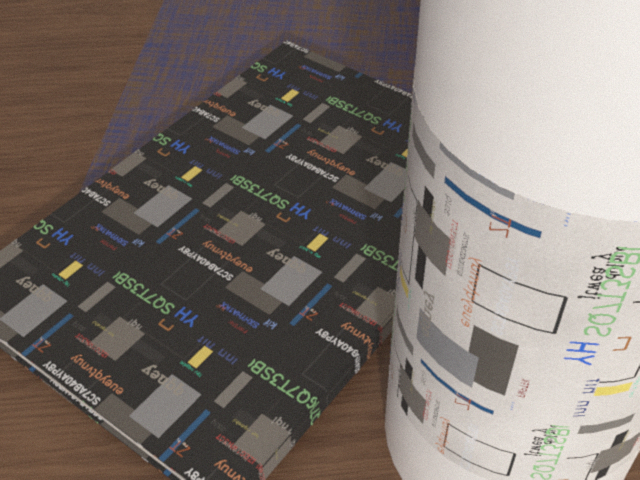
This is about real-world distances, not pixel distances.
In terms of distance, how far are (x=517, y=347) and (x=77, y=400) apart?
0.18 meters

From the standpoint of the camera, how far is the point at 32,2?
51.3 cm

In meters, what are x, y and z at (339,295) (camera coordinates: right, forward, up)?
(0.008, 0.333, -0.022)

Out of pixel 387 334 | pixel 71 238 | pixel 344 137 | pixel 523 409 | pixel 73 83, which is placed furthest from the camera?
pixel 73 83

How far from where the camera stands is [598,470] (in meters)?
0.24

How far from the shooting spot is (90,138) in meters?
0.42

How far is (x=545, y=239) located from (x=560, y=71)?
4.1cm

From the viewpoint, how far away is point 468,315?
20.3cm

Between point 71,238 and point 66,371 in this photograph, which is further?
point 71,238

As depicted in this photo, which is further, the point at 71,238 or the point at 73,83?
the point at 73,83

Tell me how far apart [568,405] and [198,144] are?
240 millimetres

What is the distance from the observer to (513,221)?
0.570 ft

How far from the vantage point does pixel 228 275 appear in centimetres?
34.1

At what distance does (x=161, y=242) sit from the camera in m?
0.35

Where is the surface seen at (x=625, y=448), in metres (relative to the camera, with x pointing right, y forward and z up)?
(0.089, 0.239, -0.061)

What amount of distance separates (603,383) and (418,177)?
6.9 cm

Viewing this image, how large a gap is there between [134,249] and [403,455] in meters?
0.15

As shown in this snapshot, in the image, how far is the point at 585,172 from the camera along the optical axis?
156 millimetres

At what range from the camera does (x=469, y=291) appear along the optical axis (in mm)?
198

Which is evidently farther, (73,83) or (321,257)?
(73,83)

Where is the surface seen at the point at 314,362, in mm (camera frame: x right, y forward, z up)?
(-2, 311, -46)

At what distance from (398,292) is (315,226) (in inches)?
4.76

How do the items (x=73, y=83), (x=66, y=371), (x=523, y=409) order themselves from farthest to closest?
1. (x=73, y=83)
2. (x=66, y=371)
3. (x=523, y=409)
